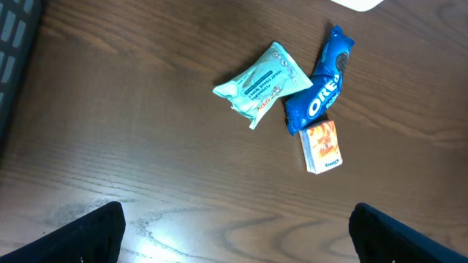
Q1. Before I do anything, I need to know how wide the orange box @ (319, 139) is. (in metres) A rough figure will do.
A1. 0.05 metres, roughly.

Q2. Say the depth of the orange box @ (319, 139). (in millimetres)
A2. I'd say 361 millimetres.

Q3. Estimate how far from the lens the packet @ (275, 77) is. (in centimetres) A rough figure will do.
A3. I'd estimate 32 centimetres.

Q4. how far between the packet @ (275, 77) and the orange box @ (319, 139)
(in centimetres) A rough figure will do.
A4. Best guess: 12 centimetres.

